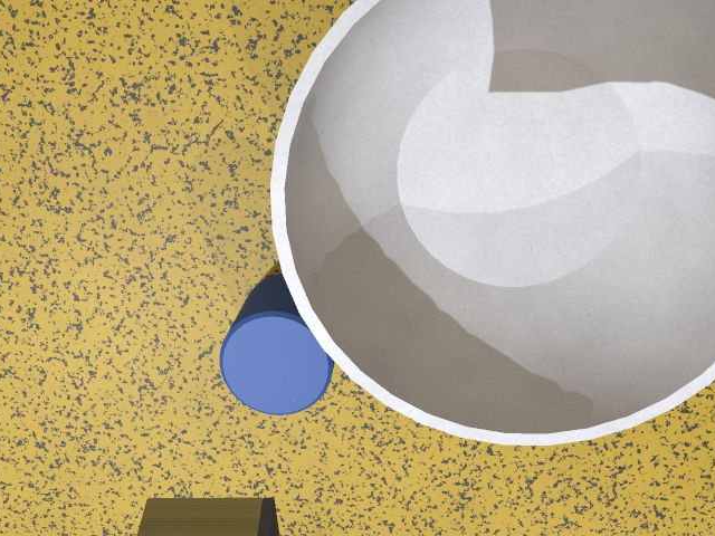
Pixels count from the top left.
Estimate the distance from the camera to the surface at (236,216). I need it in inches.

about 8.5 inches

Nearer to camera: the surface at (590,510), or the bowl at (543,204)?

the bowl at (543,204)

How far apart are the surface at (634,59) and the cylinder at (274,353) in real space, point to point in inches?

about 4.2 inches

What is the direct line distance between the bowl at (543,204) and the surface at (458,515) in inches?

about 3.7 inches

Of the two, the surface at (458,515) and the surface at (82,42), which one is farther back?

the surface at (458,515)

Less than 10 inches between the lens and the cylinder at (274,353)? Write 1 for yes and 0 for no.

1

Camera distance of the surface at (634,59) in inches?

about 7.4 inches

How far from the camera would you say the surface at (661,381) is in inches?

about 7.3 inches

